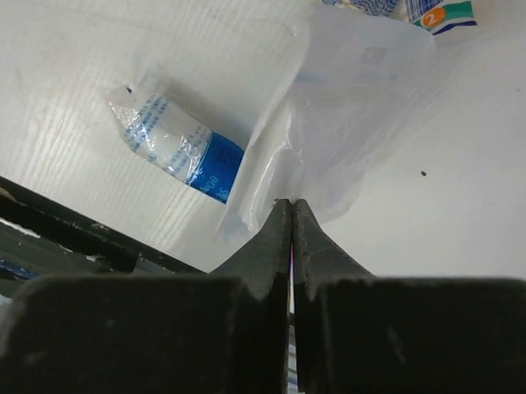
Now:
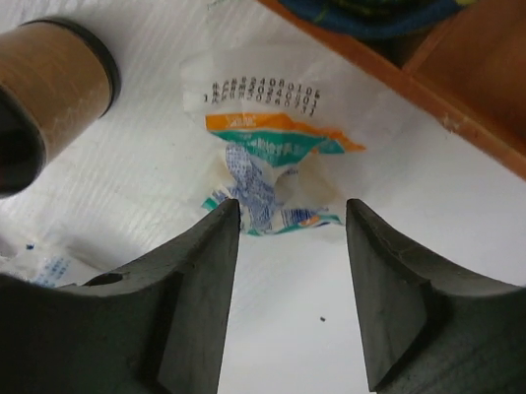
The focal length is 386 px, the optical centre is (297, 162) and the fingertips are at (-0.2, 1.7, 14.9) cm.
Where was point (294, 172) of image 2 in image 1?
out of view
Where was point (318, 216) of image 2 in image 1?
[445, 8]
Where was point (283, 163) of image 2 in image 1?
out of view
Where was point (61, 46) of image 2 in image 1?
out of view
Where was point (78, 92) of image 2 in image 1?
out of view
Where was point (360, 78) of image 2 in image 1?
out of view
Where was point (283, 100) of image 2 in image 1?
out of view
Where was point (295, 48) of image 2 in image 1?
out of view
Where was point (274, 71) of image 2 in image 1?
out of view
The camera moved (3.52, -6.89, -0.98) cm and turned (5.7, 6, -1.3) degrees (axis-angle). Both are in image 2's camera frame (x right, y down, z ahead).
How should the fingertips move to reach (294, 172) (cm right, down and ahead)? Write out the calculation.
In image 1: out of view, so can't triangulate
Estimated depth ≈ 15.7 cm
Right of the camera = (x − centre x) × depth / focal length = (294 − 297) × 15.7 / 386 = -0.1 cm
Down from the camera = (y − centre y) × depth / focal length = (172 − 162) × 15.7 / 386 = 0.4 cm
Offset = (right, down, depth) − fingertips = (-0.1, 0.4, 15.7) − (-0.2, 1.7, 14.9) = (0.1, -1.3, 0.8) cm
Between the fingers? maybe
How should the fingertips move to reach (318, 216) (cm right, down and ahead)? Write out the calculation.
In image 1: (445, 8)
Lens distortion: small
With the camera's turn undone = (445, 8) rotated by (-5.7, -6, 1.3) degrees = (399, 58)
Disparity in y = 58 − 216 = -158 px
Pixels from centre = 58 − 162 = -104 px
Depth = (focal length × move down − pixels from centre × move ahead) / disparity = (386 × (-6.89) − (-104) × (-0.98)) / (-158) = (-2659.54 − 101.92) / (-158) = -2761.46 / (-158) = 17.5 cm
Right of the camera = (x − centre x) × depth / focal length = (318 − 297) × 17.5 / 386 = 1.0 cm
Down from the camera = (y − centre y) × depth / focal length = (216 − 162) × 17.5 / 386 = 2.4 cm
Offset = (right, down, depth) − fingertips = (1.0, 2.4, 17.5) − (-0.2, 1.7, 14.9) = (1.2, 0.7, 2.6) cm
Between the fingers? no
